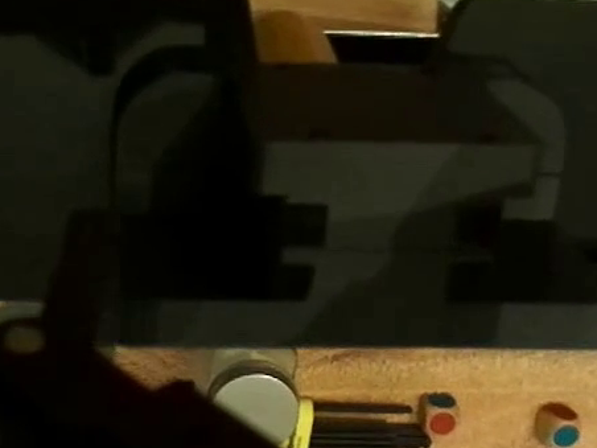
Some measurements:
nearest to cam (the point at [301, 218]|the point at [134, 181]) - The point at [301, 218].
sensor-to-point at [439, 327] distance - 19 cm.
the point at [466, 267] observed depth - 19 cm.
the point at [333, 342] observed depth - 19 cm.
